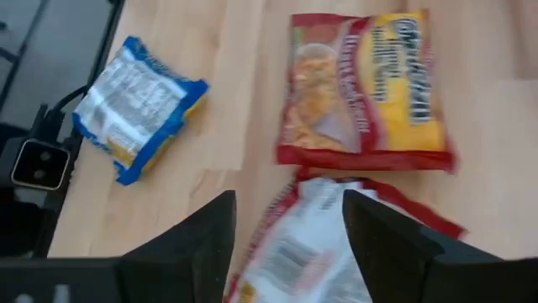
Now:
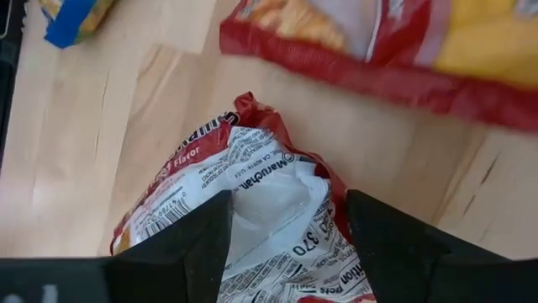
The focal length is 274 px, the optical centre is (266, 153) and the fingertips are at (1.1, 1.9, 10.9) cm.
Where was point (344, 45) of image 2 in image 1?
[343, 148]
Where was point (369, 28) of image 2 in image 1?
[354, 138]
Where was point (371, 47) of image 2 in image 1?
[358, 147]
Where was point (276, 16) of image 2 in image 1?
[302, 141]
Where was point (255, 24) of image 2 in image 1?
[293, 146]
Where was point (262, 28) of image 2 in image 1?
[297, 147]
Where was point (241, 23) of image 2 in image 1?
[285, 145]
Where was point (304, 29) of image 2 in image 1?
[320, 145]
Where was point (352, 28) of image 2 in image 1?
[344, 140]
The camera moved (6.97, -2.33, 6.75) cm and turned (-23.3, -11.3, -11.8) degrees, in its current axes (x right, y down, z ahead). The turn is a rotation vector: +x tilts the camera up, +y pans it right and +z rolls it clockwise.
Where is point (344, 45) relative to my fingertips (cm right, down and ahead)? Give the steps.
Match in image 1: (343, 148)
Lens distortion: small
With the camera's turn undone = (343, 148) rotated by (23.3, 11.3, 11.8) degrees = (428, 50)
Parallax in x = 428 − 344 = 84 px
Pixels from centre = 428 − 266 = 162 px
Depth = (focal length × move right − pixels from centre × move ahead) ÷ parallax = (274 × 6.97 − 162 × 6.75) ÷ 84 = (1909.78 − 1093.5) ÷ 84 = 816.28 ÷ 84 = 9.7 cm
Right of the camera = (x − centre x) × depth ÷ focal length = (344 − 266) × 9.7 ÷ 274 = 2.8 cm
Down from the camera = (y − centre y) × depth ÷ focal length = (45 − 153) × 9.7 ÷ 274 = -3.8 cm
From the fingertips = (right, down, depth) − fingertips = (2.8, -3.8, 9.7) − (1.1, 1.9, 10.9) = (1.7, -5.7, -1.2) cm
Between the fingers? no
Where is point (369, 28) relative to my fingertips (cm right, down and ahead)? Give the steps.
Match in image 1: (354, 138)
Lens distortion: small
With the camera's turn undone = (354, 138) rotated by (23.3, 11.3, 11.8) degrees = (447, 40)
Parallax in x = 447 − 369 = 78 px
Pixels from centre = 447 − 266 = 181 px
Depth = (focal length × move right − pixels from centre × move ahead) ÷ parallax = (274 × 6.97 − 181 × 6.75) ÷ 78 = (1909.78 − 1221.75) ÷ 78 = 688.03 ÷ 78 = 8.8 cm
Right of the camera = (x − centre x) × depth ÷ focal length = (369 − 266) × 8.8 ÷ 274 = 3.3 cm
Down from the camera = (y − centre y) × depth ÷ focal length = (28 − 153) × 8.8 ÷ 274 = -4.0 cm
From the fingertips = (right, down, depth) − fingertips = (3.3, -4.0, 8.8) − (1.1, 1.9, 10.9) = (2.2, -5.9, -2.1) cm
Between the fingers? no
